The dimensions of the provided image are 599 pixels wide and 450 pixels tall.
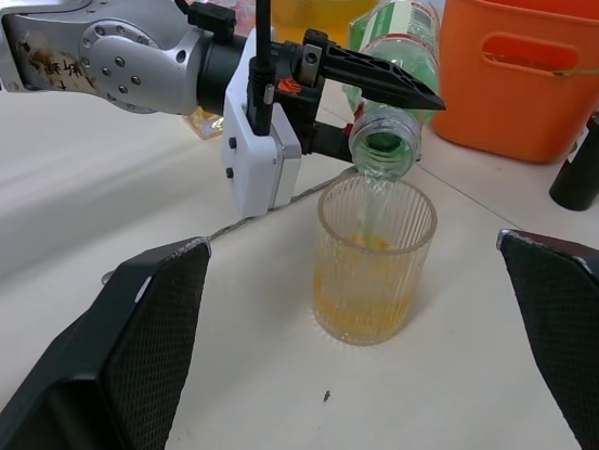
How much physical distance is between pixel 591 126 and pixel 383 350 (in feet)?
0.817

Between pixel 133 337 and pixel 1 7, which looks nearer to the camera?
pixel 133 337

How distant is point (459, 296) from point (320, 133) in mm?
159

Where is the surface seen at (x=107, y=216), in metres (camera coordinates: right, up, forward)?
(-0.160, 0.007, 0.359)

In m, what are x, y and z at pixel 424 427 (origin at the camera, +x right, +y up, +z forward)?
(0.072, -0.118, 0.245)

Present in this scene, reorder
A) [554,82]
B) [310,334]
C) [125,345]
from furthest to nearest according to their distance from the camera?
[554,82] → [310,334] → [125,345]

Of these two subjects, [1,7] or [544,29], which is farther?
[544,29]

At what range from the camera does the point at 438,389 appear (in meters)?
0.261

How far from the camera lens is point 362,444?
23.9 cm

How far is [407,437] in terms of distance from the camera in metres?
0.241

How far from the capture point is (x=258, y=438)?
240 millimetres

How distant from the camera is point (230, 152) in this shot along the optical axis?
0.207m

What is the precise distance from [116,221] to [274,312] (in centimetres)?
15.9

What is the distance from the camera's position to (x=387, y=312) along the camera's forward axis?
0.861ft

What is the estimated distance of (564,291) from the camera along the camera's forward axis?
2.95 inches

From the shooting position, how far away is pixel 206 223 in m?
0.357

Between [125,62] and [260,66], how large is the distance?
0.091m

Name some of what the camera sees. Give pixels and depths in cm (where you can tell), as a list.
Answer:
- juice bottle (396, 51): 26.7 cm
- glass (375, 273)
